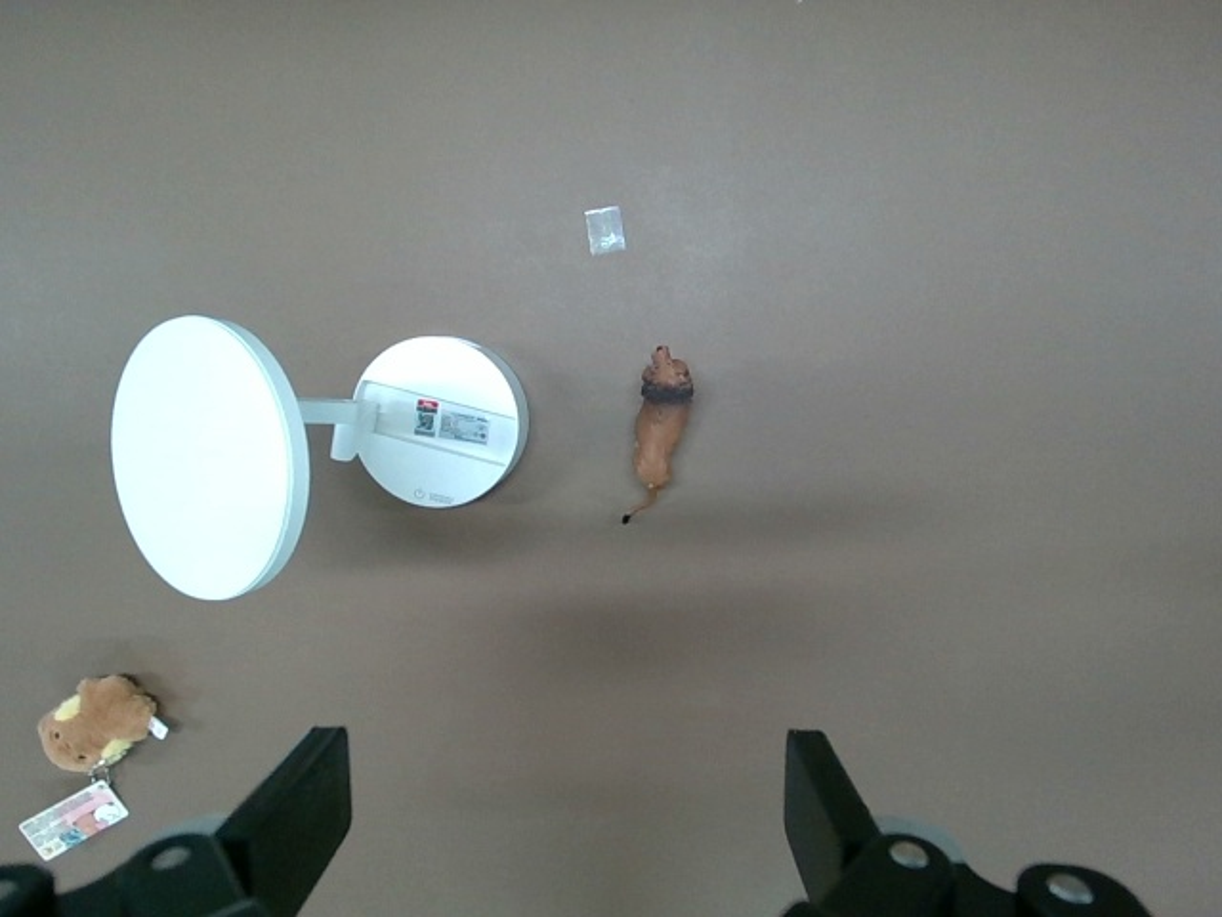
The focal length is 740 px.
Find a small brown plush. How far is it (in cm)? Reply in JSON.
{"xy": [98, 723], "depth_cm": 55.5}
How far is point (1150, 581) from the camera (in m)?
0.52
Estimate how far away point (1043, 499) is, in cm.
51.4
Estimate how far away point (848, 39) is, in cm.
47.8
